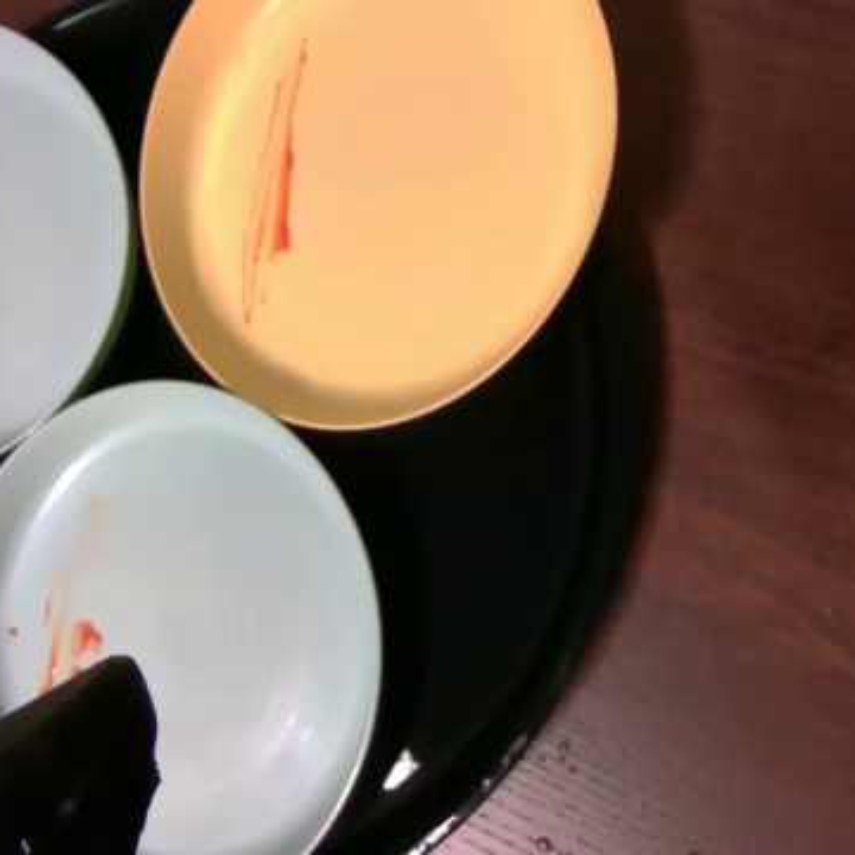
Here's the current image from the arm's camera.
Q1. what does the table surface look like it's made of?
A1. dark reddish-brown wood

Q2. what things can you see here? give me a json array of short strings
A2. ["yellow-orange plate", "two whitish plates", "round black tray", "dark wood-look table", "black gripper tip", "red smears"]

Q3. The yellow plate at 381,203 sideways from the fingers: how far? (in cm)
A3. Left: 4.4 cm.

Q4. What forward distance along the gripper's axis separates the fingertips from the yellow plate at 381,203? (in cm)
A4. 20.6 cm.

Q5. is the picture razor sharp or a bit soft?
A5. a bit soft

